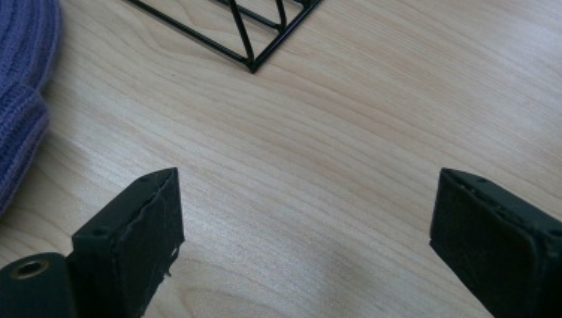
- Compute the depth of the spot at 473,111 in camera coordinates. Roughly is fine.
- 18cm
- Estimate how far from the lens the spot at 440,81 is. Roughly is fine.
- 19cm
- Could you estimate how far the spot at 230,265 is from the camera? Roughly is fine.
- 12cm
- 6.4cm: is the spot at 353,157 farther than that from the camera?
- yep
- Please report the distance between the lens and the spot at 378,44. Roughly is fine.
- 20cm
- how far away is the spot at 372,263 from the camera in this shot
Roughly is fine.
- 13cm
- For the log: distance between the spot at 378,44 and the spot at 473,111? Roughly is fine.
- 7cm
